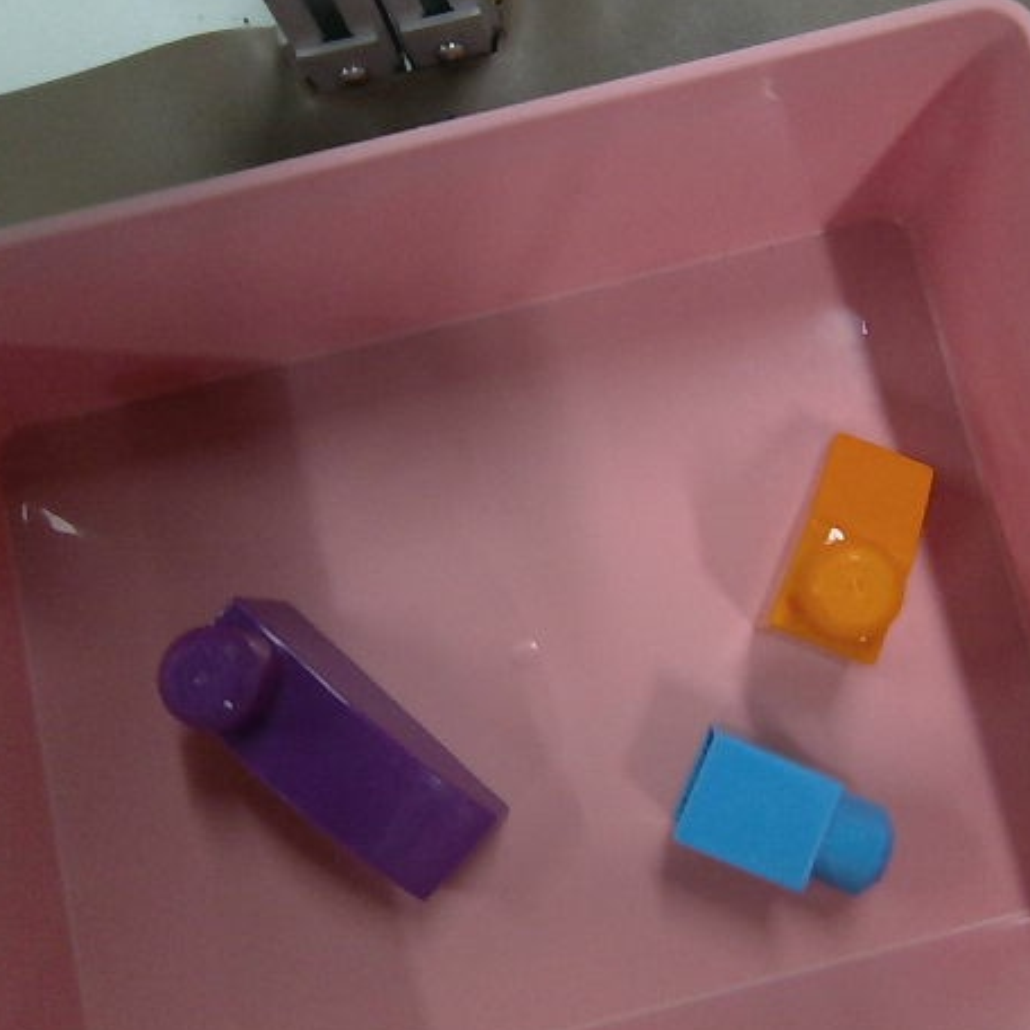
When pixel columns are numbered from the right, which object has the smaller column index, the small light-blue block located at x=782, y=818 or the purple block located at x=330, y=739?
The small light-blue block
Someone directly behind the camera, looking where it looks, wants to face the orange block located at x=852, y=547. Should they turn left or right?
Right
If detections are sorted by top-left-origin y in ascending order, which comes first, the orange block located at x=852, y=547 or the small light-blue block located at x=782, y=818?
The orange block
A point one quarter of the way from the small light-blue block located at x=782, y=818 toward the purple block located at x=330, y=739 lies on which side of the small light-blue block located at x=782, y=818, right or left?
Left
